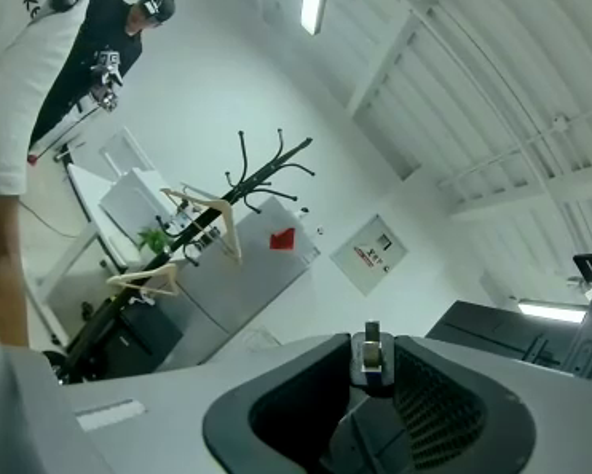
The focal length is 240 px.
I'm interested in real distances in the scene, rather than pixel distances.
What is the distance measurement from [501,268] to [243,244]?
266.1 centimetres

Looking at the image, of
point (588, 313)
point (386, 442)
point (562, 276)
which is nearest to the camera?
point (588, 313)

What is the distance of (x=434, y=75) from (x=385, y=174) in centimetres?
105.2

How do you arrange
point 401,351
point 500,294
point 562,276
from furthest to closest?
point 500,294
point 562,276
point 401,351

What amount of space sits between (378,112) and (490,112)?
1.209 meters

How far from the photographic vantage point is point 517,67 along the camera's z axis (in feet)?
2.540

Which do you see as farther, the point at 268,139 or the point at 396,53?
the point at 268,139

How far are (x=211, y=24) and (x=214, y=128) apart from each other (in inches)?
56.54

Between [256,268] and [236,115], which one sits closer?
[256,268]

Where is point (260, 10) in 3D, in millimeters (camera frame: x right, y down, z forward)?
(-617, -2651, 2292)

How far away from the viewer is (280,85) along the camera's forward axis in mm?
2288

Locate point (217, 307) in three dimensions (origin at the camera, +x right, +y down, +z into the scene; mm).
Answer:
(-519, 452, 1603)

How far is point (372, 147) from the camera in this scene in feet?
7.371

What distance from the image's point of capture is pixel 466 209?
1807 mm

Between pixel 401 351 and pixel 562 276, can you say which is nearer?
pixel 401 351

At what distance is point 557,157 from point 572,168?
0.122 metres

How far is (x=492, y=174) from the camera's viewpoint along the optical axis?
1443 mm

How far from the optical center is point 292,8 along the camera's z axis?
2.055 metres

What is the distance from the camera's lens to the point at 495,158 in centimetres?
131.0

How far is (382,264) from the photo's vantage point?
201.3 centimetres

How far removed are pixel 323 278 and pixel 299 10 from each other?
8.982 ft

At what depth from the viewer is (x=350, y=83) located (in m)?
2.206

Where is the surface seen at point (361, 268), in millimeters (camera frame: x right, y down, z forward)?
(550, 281, 2009)
